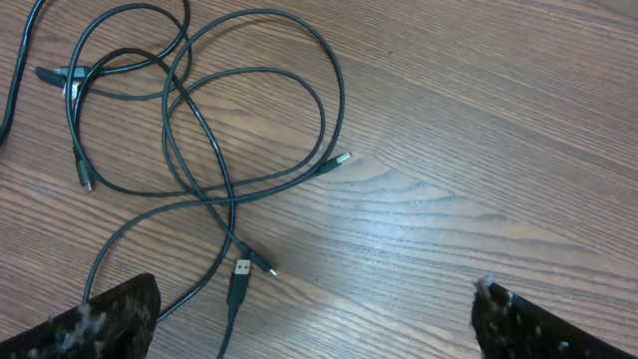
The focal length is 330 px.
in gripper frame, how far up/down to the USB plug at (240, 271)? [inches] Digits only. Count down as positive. +4.5
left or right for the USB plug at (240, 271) left
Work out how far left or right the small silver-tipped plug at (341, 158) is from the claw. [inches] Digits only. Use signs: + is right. +0.8
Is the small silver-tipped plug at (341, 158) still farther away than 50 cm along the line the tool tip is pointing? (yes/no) no
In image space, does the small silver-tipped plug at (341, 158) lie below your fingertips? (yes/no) no
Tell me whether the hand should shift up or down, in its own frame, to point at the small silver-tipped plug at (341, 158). down
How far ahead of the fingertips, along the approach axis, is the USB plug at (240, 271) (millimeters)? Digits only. 136
